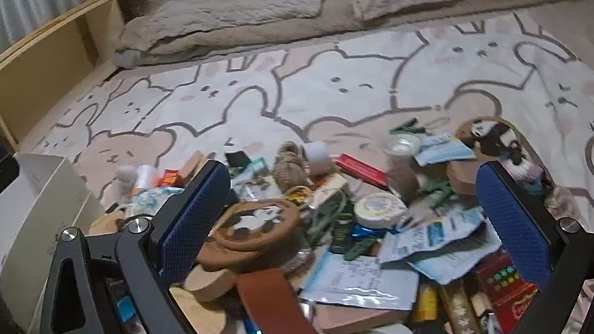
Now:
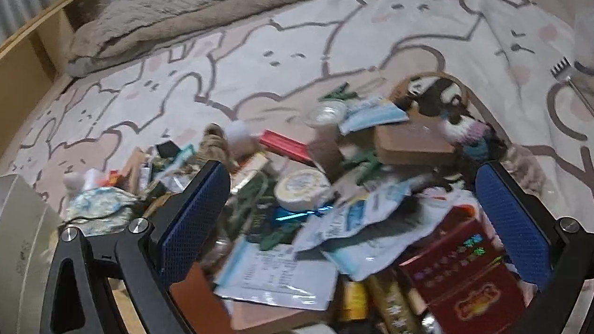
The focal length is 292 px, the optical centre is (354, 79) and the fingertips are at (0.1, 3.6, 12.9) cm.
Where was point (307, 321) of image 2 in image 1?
[387, 321]
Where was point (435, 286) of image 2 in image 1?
[501, 289]
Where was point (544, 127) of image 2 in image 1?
[582, 173]
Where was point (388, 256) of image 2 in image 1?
[464, 266]
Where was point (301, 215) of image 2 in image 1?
[376, 232]
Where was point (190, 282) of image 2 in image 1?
[266, 286]
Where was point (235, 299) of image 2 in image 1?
[320, 302]
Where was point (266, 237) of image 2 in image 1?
[349, 249]
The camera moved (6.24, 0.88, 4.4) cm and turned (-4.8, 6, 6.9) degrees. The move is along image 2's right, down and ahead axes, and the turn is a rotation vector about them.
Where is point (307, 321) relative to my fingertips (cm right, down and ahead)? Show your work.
Same point in image 1: (387, 321)
Lens distortion: too large to triangulate
Depth by eye ≈ 14.7 cm
Right of the camera ≈ -3.2 cm
Down from the camera ≈ 16.7 cm
From the fingertips = (right, down, depth) - fingertips = (-3.2, 16.7, 14.7) - (0.1, 3.6, 12.9) = (-3.3, 13.1, 1.8) cm
Between the fingers? no
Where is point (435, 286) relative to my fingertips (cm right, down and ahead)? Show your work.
Same point in image 1: (501, 289)
Lens distortion: too large to triangulate
Depth by eye ≈ 13.6 cm
Right of the camera ≈ 4.8 cm
Down from the camera ≈ 12.2 cm
From the fingertips = (right, down, depth) - fingertips = (4.8, 12.2, 13.6) - (0.1, 3.6, 12.9) = (4.7, 8.6, 0.7) cm
Between the fingers? no
